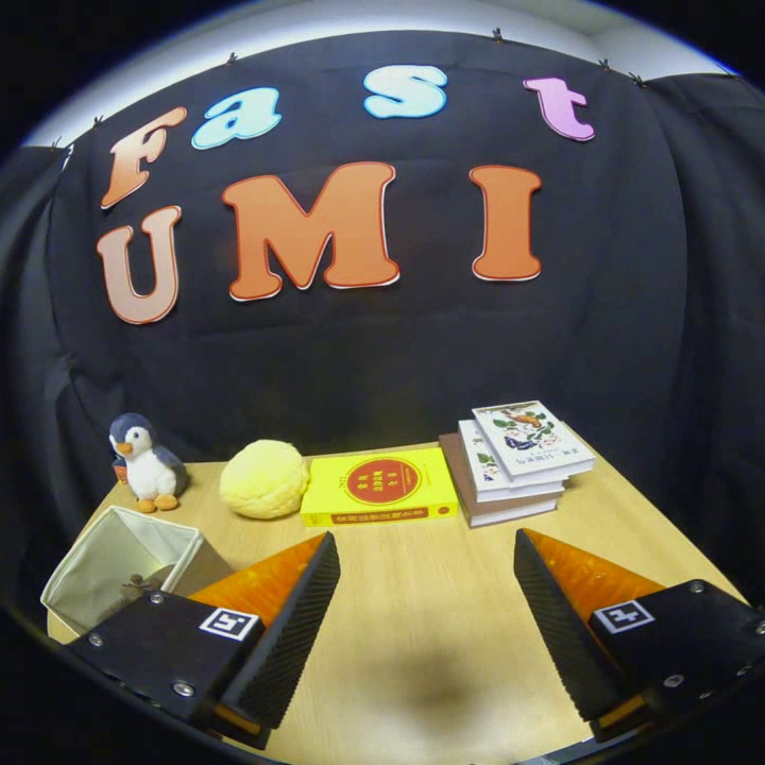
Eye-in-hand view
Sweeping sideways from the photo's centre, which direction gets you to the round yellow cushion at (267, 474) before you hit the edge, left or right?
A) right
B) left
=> B) left
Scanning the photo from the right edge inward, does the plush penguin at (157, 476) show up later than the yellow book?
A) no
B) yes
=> B) yes
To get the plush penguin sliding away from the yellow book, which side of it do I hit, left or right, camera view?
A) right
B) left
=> A) right
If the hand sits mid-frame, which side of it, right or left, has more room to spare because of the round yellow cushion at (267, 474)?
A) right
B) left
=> A) right
